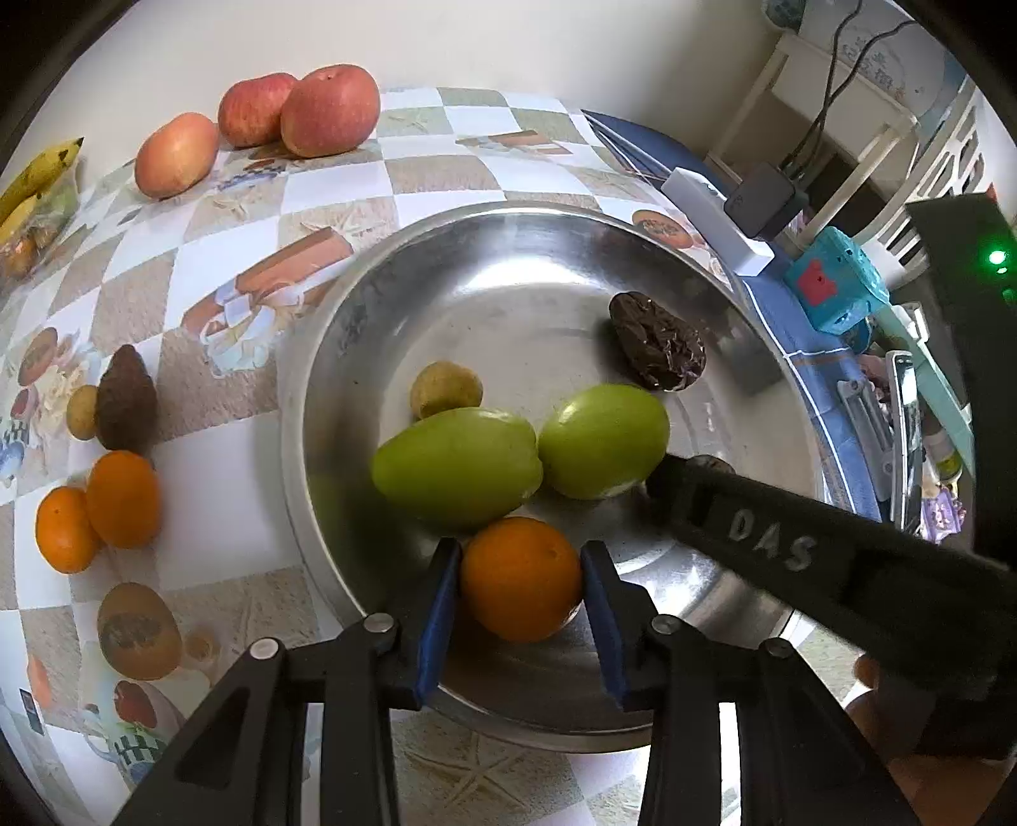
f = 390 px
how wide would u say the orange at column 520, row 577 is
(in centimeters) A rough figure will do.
3 centimeters
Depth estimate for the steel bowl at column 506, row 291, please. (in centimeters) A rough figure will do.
18 centimeters
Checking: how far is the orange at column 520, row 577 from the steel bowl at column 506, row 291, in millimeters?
134 millimeters
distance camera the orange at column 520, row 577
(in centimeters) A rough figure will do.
10 centimeters
